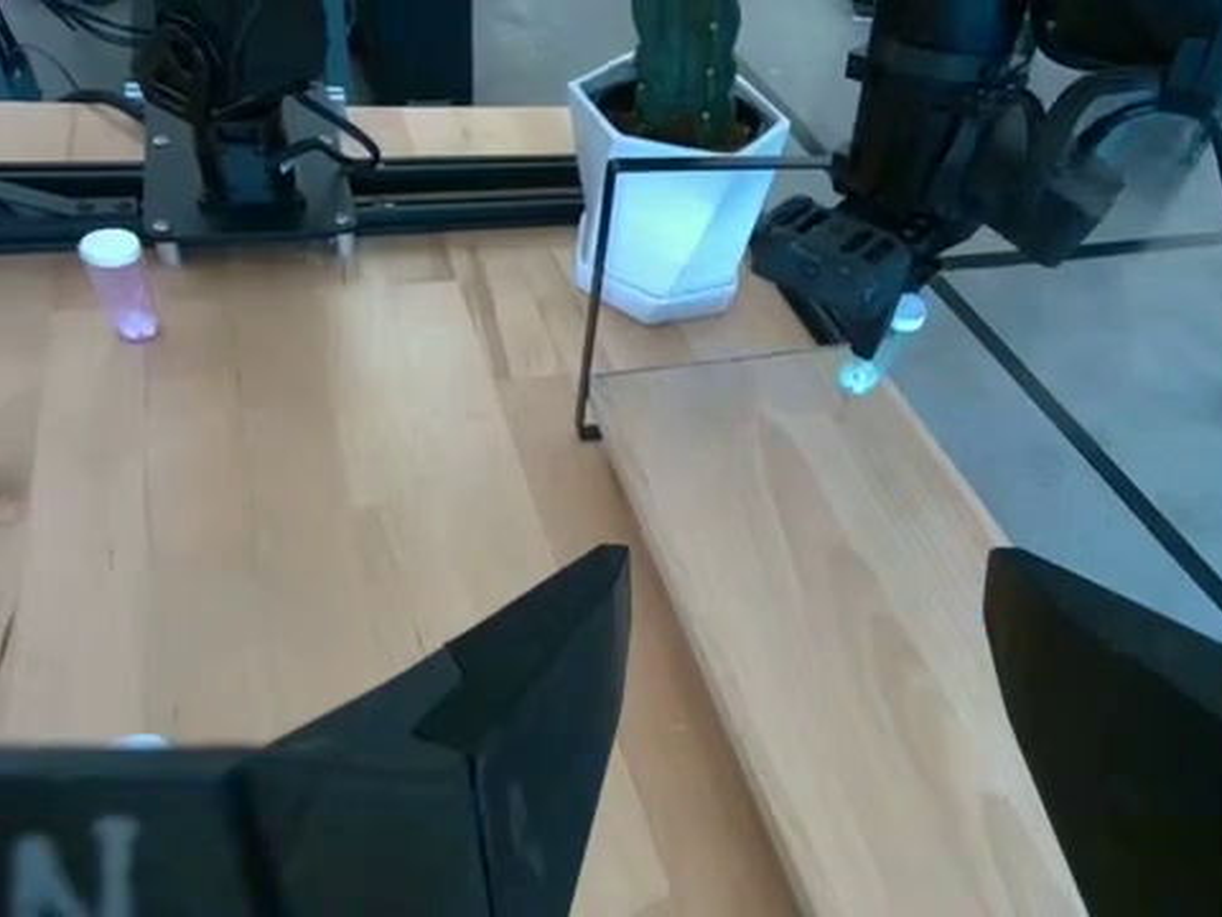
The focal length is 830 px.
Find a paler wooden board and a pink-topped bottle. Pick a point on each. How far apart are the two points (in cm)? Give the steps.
Paler wooden board: pixel (818, 526), depth ≈ 44.2 cm
Pink-topped bottle: pixel (110, 245), depth ≈ 45.4 cm
Offset in the image plane ≈ 42.1 cm
Depth offset = 45.4 − 44.2 = 1.2 cm
Straight-line distance = √(offset in the image plane² + depth offset²) = √(42.1² + 1.2²) = 42.1 cm
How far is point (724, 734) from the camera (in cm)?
39.7
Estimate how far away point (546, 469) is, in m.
0.487
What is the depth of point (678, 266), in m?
0.562
